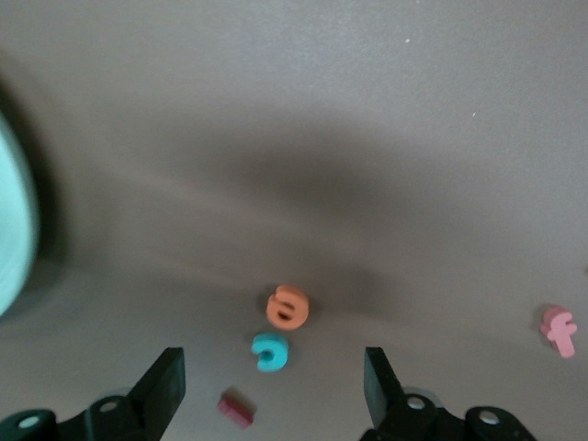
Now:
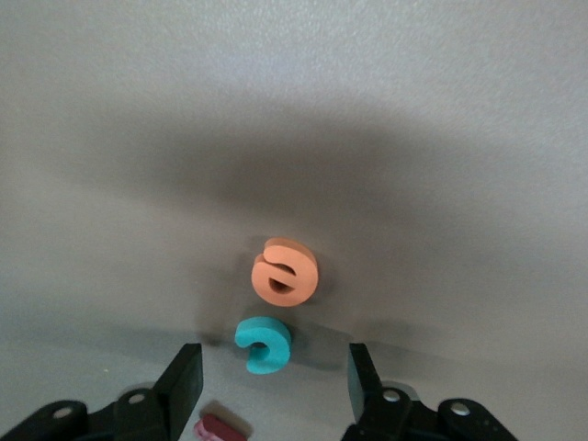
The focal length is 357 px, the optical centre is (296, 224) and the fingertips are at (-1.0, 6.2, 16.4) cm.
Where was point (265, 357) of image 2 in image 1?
[270, 360]
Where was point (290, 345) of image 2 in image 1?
[288, 352]
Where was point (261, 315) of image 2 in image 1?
[270, 332]
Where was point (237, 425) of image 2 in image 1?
[248, 405]
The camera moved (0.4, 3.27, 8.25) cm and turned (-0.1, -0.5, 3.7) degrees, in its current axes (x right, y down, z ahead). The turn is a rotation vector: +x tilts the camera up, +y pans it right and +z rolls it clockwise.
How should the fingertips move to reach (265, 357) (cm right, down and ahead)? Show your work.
Same point in image 1: (270, 360)
Lens distortion: small, but the parallax is too slight for a reliable depth
Depth ≈ 15.2 cm
Right of the camera = (x - centre x) · depth / focal length = (265 - 296) · 15.2 / 357 = -1.3 cm
Down from the camera = (y - centre y) · depth / focal length = (357 - 224) · 15.2 / 357 = 5.7 cm
Offset = (right, down, depth) - fingertips = (-1.3, 5.7, 15.2) - (-1.0, 6.2, 16.4) = (-0.3, -0.5, -1.2) cm
Between the fingers? yes
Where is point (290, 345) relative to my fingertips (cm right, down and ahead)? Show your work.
Same point in image 1: (288, 352)
Lens distortion: small
With the camera's turn undone = (288, 352) rotated by (0.1, 0.5, -3.7) degrees = (299, 351)
Disparity in x = 299 - 290 = 9 px, too small to triangulate
Depth ≈ 15.2 cm
Right of the camera = (x - centre x) · depth / focal length = (290 - 296) · 15.2 / 357 = -0.3 cm
Down from the camera = (y - centre y) · depth / focal length = (345 - 224) · 15.2 / 357 = 5.2 cm
Offset = (right, down, depth) - fingertips = (-0.3, 5.2, 15.2) - (-1.0, 6.2, 16.4) = (0.7, -1.0, -1.2) cm
Between the fingers? maybe
